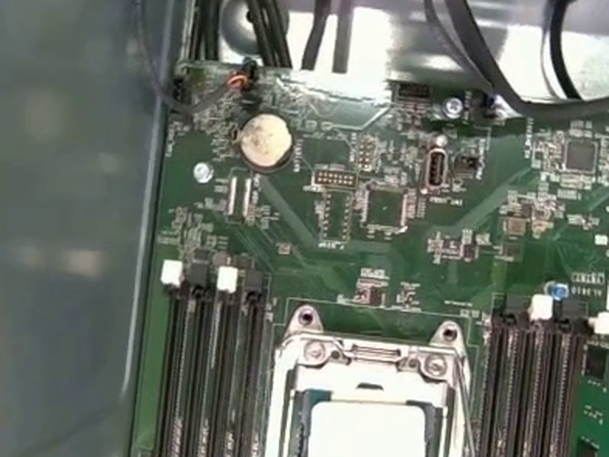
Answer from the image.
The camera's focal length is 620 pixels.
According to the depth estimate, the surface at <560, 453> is twenty-two centimetres from the camera.
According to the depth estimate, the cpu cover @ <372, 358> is twenty-three centimetres from the camera.
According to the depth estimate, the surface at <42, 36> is fifteen centimetres from the camera.
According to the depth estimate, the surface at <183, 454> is twenty-three centimetres from the camera.
